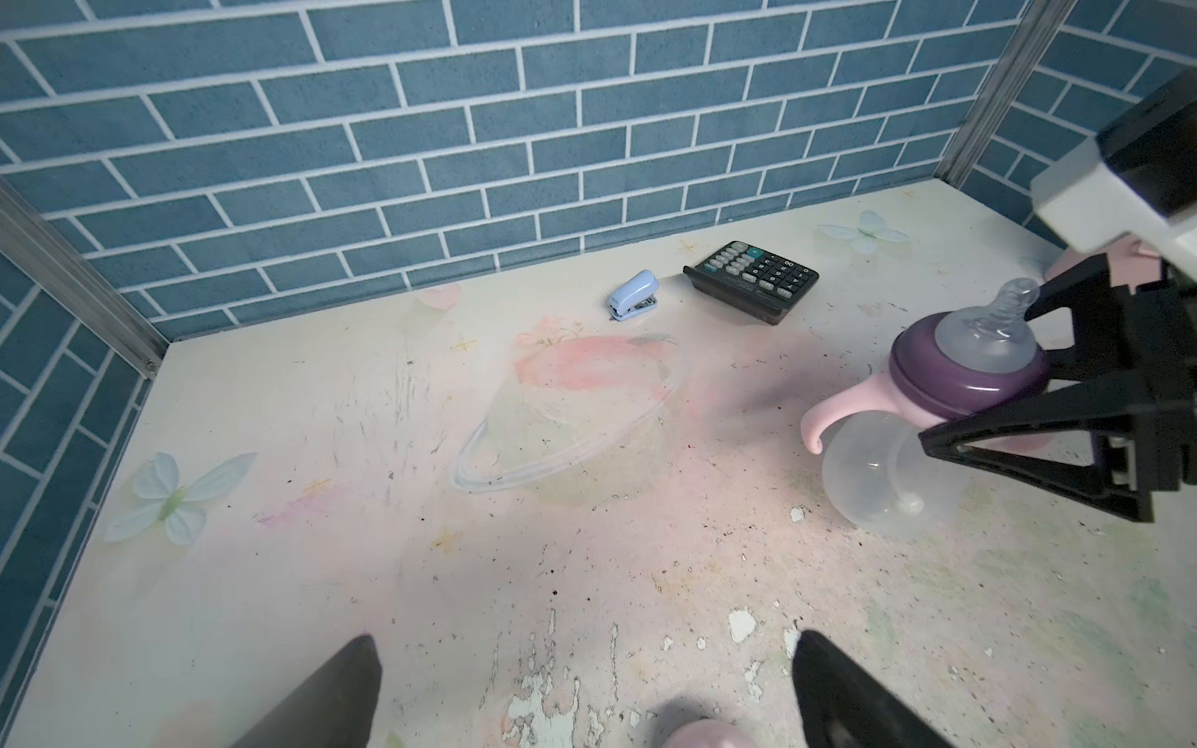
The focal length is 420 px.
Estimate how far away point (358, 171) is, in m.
0.450
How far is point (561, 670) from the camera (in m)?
0.280
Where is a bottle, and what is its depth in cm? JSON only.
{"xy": [966, 362], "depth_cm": 20.9}
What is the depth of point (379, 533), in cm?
33.9
